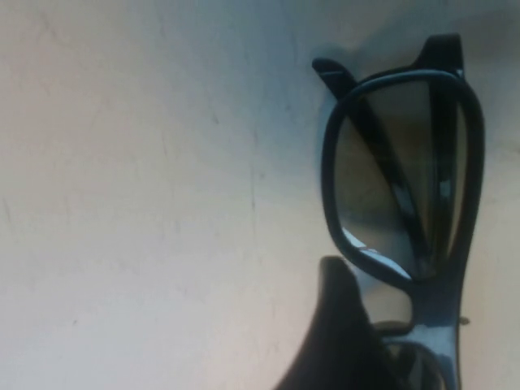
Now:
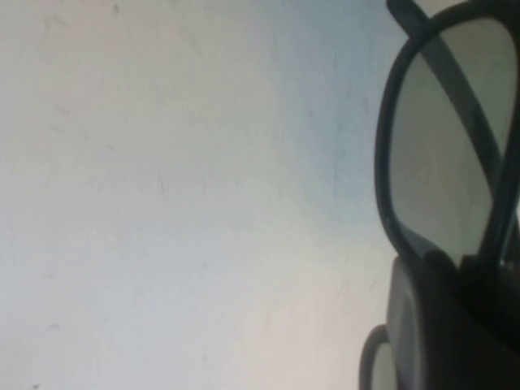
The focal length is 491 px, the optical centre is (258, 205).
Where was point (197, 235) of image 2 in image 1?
[58, 265]
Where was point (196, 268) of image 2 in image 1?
[59, 312]
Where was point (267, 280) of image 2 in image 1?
[162, 328]
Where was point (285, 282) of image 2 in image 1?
[188, 330]
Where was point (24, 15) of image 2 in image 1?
out of view
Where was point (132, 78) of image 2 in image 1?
out of view
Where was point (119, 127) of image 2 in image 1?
out of view
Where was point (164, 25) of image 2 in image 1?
out of view
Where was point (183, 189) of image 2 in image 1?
[31, 201]
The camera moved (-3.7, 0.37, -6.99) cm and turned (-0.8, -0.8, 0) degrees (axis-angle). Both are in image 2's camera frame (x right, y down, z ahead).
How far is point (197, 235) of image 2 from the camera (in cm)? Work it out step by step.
In image 1: (58, 265)
Lens distortion: small
Corrected for the turn = (58, 265) rotated by (0.8, 0.8, 0) degrees = (66, 258)
Parallax in x = 66 − 197 = -131 px
Pixels from centre = 66 − 258 = -192 px
Depth = (focal length × move right − pixels from centre × move ahead) ÷ parallax = (491 × (-3.7) − (-192) × (-6.99)) ÷ (-131) = (-1816.7 − 1342.08) ÷ (-131) = -3158.78 ÷ (-131) = 24.1 cm
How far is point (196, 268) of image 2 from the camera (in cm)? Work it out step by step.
In image 1: (59, 312)
Lens distortion: small
Corrected for the turn = (59, 312) rotated by (0.8, 0.8, 0) degrees = (68, 304)
Parallax in x = 68 − 196 = -128 px
Pixels from centre = 68 − 258 = -190 px
Depth = (focal length × move right − pixels from centre × move ahead) ÷ parallax = (491 × (-3.7) − (-190) × (-6.99)) ÷ (-128) = (-1816.7 − 1328.1) ÷ (-128) = -3144.8 ÷ (-128) = 24.6 cm
